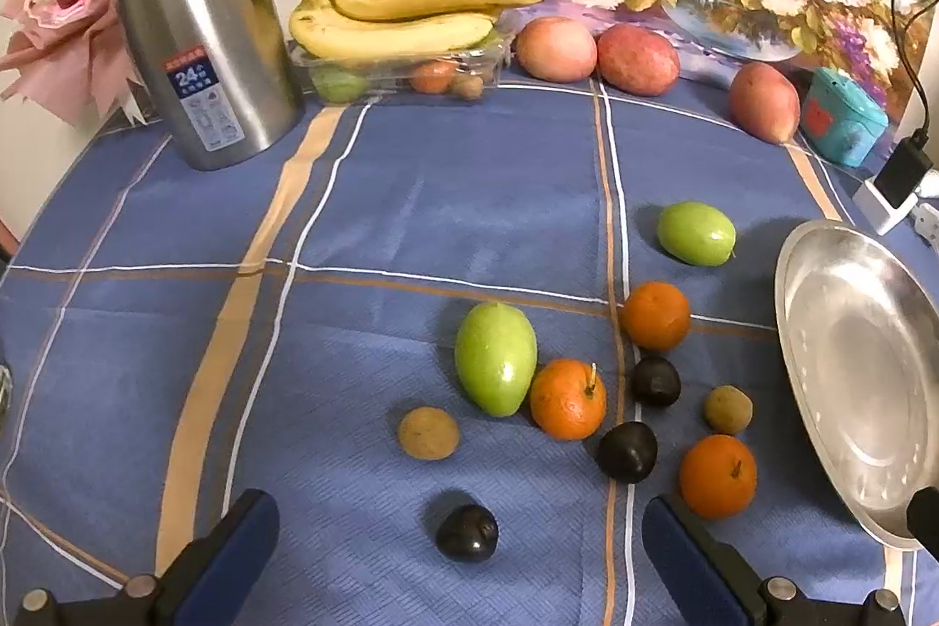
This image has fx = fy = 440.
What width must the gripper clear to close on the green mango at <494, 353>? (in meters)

0.036 meters

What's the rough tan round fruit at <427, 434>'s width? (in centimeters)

2.7 centimeters

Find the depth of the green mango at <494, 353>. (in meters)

0.189 meters

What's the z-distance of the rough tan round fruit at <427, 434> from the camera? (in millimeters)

185 millimeters

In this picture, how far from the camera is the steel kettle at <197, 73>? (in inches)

8.8 inches

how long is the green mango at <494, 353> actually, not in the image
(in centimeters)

5.2 centimeters

